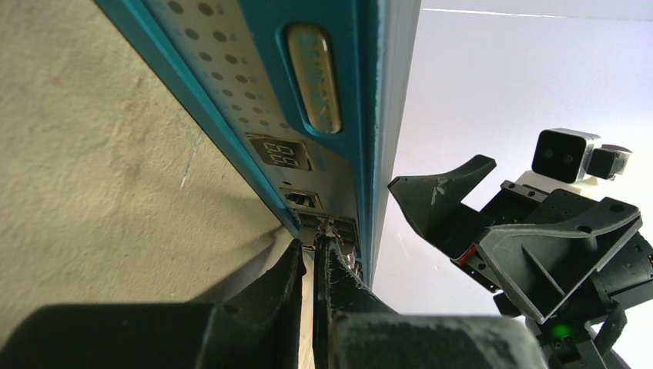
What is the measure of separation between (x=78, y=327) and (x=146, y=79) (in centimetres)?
4.6

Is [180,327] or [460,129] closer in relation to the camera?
[180,327]

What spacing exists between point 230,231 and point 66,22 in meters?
0.072

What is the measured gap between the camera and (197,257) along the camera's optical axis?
3.56 inches

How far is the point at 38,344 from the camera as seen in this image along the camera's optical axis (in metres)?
0.031

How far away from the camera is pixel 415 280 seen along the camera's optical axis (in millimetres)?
748

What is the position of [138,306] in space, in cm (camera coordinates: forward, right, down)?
(3.4, -2.0, 1.2)

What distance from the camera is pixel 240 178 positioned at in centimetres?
10.8

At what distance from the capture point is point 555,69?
0.659m

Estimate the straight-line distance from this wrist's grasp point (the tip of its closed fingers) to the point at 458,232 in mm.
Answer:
194

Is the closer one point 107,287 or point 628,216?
point 107,287

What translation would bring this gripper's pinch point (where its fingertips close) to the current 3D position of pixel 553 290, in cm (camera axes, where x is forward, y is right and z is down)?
(6.5, 15.2, 4.3)

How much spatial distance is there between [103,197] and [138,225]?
1.1cm

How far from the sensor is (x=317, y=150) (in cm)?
8.4

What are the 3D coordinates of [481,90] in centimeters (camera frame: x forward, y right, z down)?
(68.6, 31.2, -20.3)

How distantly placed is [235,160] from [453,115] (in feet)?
2.222

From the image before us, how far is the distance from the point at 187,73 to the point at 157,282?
0.047 metres

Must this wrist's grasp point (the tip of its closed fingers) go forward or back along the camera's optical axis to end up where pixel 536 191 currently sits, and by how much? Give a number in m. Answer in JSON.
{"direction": "forward", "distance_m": 0.151}

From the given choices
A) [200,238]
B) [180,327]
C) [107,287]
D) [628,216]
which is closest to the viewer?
[180,327]

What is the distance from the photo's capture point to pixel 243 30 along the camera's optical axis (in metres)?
0.050

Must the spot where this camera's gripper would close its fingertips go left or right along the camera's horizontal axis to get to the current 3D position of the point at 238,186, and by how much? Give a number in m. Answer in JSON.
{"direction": "left", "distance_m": 0.022}

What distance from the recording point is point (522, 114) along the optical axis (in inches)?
26.15

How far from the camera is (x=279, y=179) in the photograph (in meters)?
0.111

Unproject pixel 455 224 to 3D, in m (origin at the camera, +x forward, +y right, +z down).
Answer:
(0.304, 0.114, 0.034)

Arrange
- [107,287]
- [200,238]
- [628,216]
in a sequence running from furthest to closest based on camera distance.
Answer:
1. [628,216]
2. [200,238]
3. [107,287]

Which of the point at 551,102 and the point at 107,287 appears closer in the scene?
the point at 107,287

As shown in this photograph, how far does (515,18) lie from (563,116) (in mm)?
228
